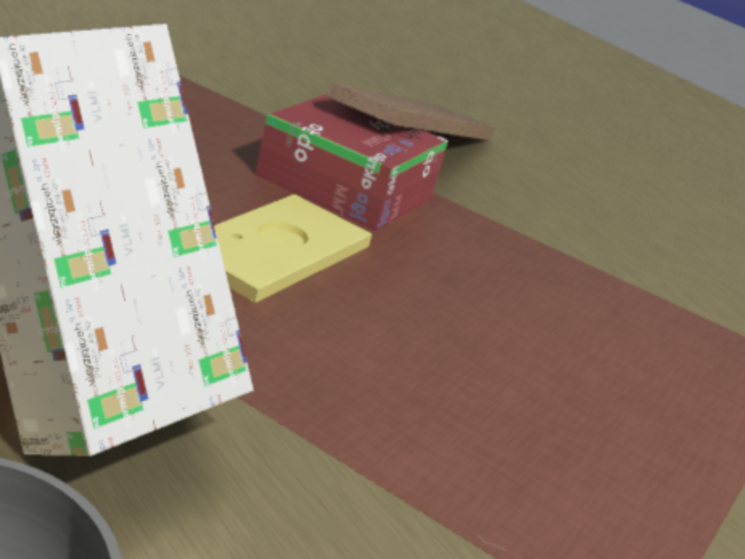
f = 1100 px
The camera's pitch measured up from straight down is 62°.
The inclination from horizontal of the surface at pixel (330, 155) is 90°.
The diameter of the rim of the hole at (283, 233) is 28 mm.
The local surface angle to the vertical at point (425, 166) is 0°.
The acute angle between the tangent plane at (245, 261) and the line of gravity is 90°.
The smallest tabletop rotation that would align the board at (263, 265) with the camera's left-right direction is 56°.
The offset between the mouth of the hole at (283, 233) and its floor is 5 mm.
